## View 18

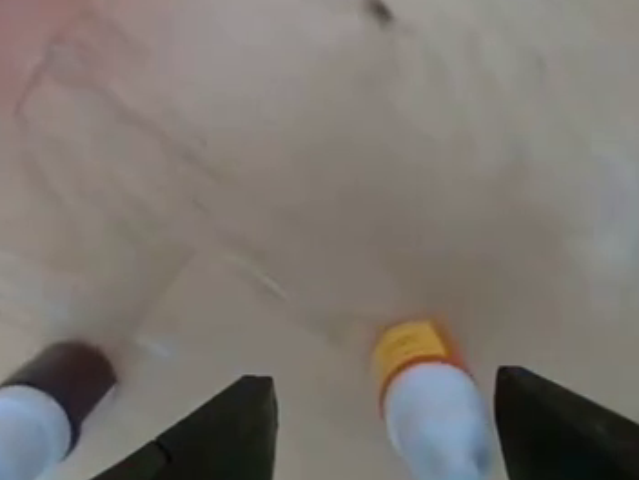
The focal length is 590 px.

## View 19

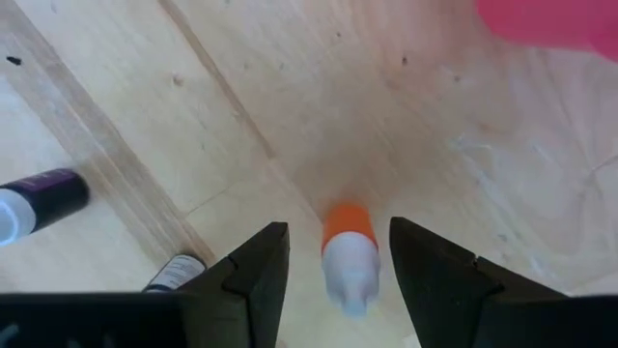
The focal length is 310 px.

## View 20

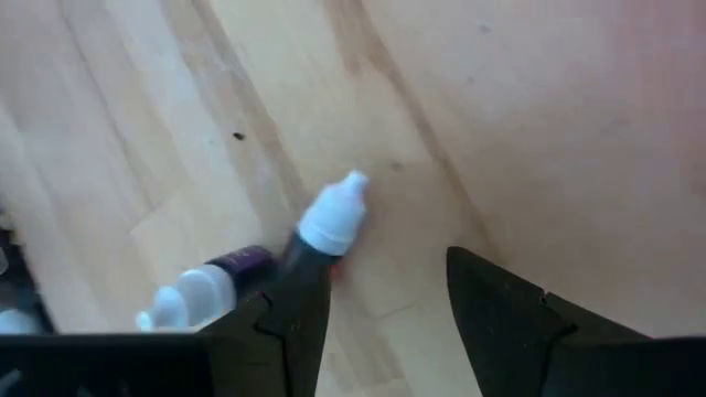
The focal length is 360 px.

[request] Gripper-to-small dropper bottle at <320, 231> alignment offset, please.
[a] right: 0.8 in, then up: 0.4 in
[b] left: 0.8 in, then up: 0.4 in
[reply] b
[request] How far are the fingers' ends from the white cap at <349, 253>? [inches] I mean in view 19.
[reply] 0.7 in
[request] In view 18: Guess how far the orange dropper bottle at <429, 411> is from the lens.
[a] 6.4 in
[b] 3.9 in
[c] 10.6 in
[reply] b
